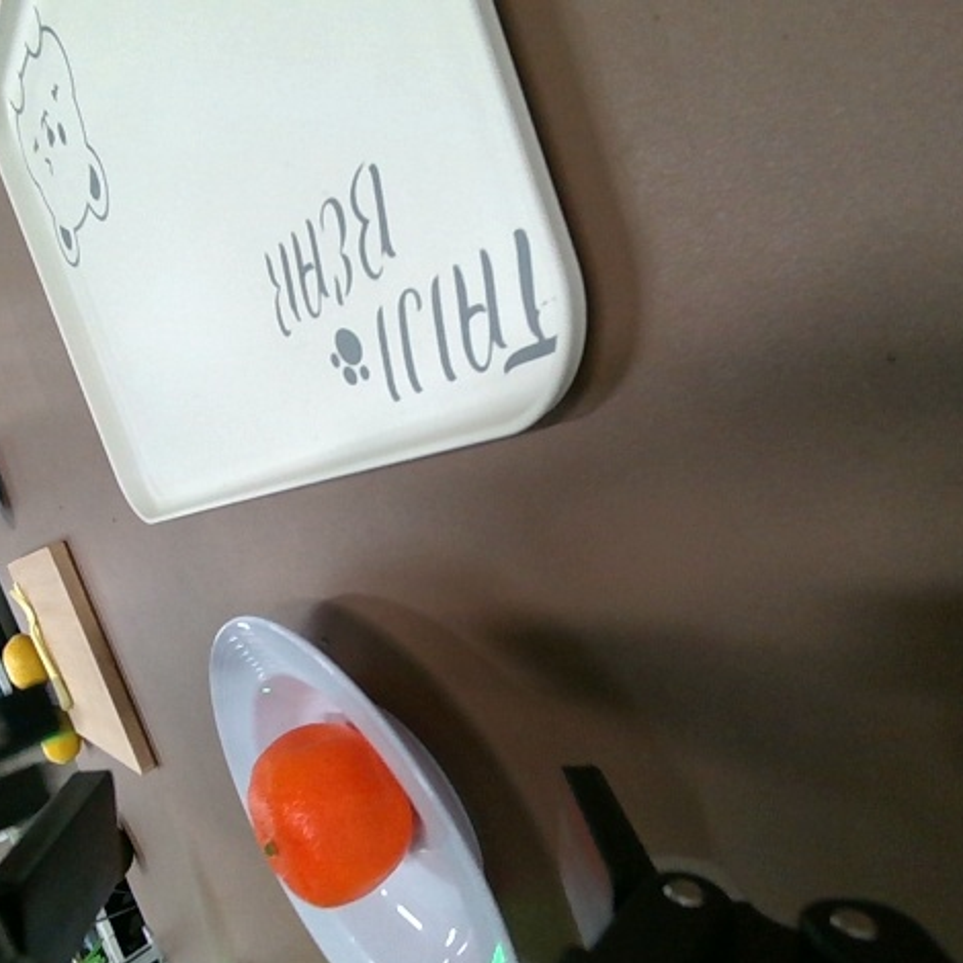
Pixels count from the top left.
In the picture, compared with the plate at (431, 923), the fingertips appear higher.
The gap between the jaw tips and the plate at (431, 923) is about 24 cm.
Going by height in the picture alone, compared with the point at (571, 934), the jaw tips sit higher.
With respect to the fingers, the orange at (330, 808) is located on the left.
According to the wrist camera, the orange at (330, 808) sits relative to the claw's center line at 8 cm down.
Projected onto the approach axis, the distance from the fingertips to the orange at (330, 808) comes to 14 cm.
